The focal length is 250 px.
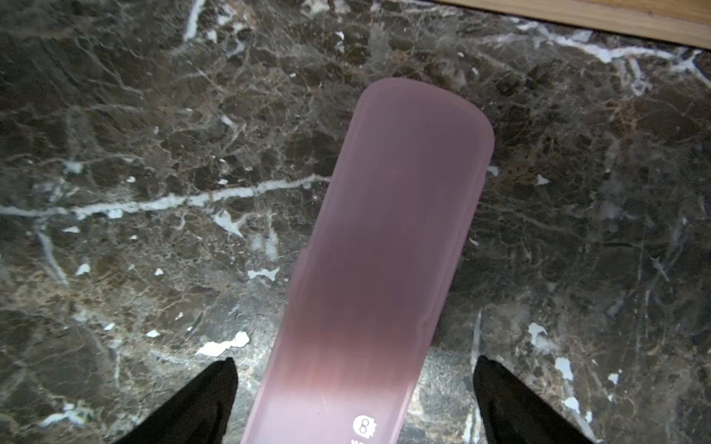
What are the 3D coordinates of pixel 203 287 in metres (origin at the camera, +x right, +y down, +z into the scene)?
(-0.088, 0.033, 0.147)

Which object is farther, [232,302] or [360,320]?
[232,302]

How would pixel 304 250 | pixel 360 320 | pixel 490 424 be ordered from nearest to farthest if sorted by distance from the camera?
pixel 490 424, pixel 360 320, pixel 304 250

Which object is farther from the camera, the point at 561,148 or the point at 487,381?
the point at 561,148

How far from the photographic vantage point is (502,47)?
14.2 cm

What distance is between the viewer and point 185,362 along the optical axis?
0.15 metres

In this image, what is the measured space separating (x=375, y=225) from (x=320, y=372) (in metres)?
0.07

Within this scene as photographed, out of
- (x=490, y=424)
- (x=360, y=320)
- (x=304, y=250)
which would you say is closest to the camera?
(x=490, y=424)

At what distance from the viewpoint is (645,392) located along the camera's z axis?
0.14 m

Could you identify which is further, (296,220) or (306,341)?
(296,220)

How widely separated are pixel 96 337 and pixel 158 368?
0.04m

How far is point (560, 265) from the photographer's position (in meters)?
0.14

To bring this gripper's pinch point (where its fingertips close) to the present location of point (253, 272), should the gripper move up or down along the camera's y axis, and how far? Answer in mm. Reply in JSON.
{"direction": "up", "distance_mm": 25}

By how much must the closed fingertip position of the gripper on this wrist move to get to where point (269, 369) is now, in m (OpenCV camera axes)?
(-0.045, 0.022, 0.040)

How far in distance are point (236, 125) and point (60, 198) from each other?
4.55 inches

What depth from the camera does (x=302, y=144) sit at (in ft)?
0.48

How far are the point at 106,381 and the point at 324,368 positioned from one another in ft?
0.45

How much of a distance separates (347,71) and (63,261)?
20.1 cm

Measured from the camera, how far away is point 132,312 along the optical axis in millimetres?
148

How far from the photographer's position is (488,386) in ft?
0.28

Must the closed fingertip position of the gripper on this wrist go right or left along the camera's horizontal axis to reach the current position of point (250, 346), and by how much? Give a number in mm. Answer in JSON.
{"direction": "left", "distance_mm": 60}

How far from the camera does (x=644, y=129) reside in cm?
14.0

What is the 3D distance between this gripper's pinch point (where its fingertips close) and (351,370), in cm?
3.5

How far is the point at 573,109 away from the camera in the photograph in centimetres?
14.1

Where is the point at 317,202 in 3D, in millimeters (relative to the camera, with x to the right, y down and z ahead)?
(-20, -13, 146)

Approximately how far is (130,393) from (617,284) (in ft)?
0.95

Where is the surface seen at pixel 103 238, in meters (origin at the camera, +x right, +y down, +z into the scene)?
(-0.150, 0.007, 0.149)
